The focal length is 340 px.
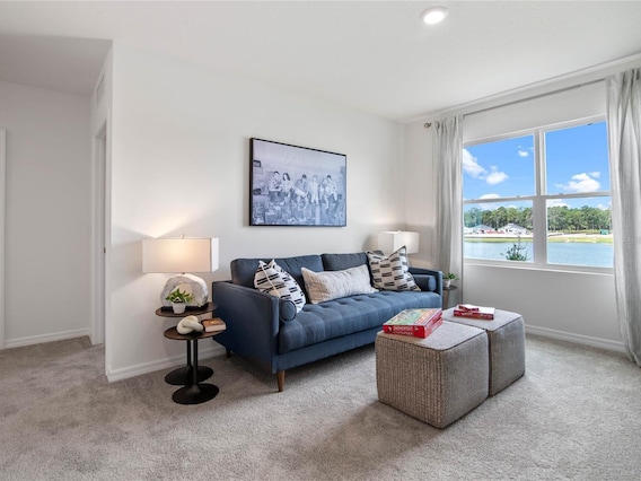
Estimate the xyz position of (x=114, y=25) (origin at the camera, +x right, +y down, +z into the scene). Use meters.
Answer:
(-1.44, -1.50, 2.34)

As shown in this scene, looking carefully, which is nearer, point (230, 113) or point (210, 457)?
point (210, 457)

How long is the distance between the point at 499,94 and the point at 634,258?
6.62 feet

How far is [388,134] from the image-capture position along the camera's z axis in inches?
184

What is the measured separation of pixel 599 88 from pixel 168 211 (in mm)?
4031

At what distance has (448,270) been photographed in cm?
424

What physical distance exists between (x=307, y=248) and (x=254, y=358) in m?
1.56

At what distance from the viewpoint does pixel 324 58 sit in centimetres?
292

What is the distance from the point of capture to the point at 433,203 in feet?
14.8

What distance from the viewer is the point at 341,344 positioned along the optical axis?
2.69 meters

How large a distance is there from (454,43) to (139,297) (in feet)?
10.4

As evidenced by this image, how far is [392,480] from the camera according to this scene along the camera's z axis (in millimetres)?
1511

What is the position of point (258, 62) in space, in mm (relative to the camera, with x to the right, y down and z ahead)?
(-538, -1543, 2963)

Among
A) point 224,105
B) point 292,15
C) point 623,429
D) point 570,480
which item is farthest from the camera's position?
point 224,105

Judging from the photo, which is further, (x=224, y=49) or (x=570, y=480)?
(x=224, y=49)

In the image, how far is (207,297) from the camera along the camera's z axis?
2.60 metres

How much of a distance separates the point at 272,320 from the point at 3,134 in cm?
315

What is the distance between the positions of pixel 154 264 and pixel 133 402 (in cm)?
90

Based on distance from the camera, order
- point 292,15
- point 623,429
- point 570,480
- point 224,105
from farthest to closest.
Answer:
1. point 224,105
2. point 292,15
3. point 623,429
4. point 570,480

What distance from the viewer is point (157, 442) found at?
175cm

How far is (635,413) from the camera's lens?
2100 millimetres

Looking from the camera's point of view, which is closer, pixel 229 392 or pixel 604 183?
pixel 229 392

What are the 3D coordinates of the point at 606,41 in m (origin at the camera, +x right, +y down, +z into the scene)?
(2.21, -1.54, 2.76)
